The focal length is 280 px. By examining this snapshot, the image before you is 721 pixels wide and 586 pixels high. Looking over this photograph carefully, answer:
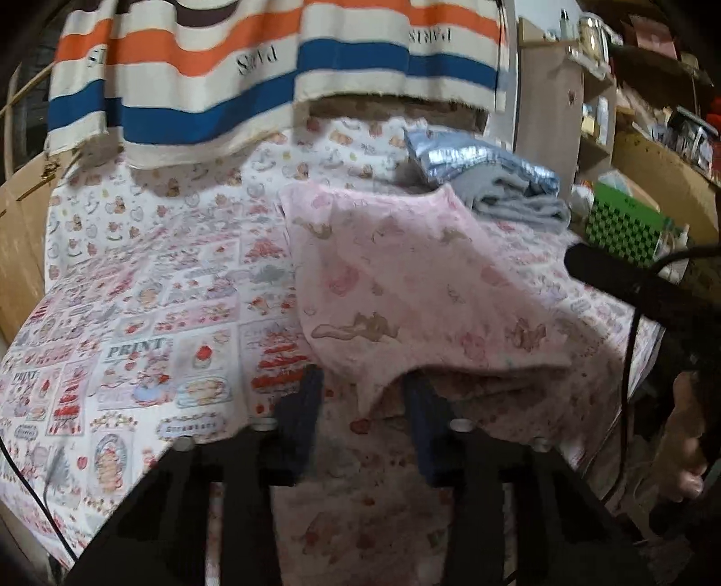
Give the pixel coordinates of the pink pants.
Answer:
[419, 289]

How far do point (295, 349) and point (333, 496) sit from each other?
9.1cm

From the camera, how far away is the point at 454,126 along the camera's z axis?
23.16 inches

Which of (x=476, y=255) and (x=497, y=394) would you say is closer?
(x=497, y=394)

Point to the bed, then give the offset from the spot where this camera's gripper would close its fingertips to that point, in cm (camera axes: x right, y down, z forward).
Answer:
(149, 316), offset (-17.3, -2.2, 5.0)

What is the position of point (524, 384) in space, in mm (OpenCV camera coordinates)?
(107, 55, 150)

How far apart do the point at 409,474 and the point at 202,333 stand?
157 millimetres

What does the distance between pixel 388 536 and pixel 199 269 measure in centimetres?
26.8

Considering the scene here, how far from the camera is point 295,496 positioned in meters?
0.098

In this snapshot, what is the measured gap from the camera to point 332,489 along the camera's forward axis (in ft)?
0.337

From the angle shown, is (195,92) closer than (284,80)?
Yes

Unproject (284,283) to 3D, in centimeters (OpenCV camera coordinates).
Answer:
(-6.2, -1.4, 22.4)

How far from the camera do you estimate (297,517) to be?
0.090 metres

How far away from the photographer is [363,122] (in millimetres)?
472

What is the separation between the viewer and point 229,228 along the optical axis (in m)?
0.335

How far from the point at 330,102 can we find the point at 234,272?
50.7 centimetres

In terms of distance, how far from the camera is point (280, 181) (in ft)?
1.595

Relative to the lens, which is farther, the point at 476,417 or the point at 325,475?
the point at 476,417

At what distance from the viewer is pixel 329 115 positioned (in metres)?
0.480
